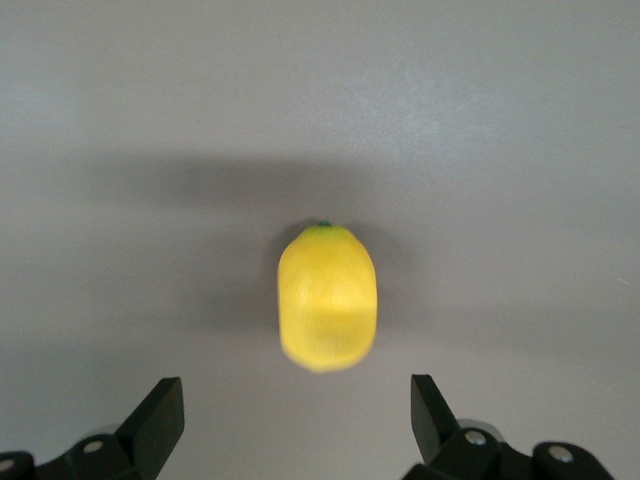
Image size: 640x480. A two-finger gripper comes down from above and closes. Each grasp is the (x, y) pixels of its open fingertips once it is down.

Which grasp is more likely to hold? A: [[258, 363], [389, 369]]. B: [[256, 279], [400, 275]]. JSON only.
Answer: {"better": "B", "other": "slips"}

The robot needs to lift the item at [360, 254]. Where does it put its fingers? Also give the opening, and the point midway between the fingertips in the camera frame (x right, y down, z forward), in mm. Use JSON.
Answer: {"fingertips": [[265, 292], [392, 291]], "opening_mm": 78, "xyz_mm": [3, 31, 237]}

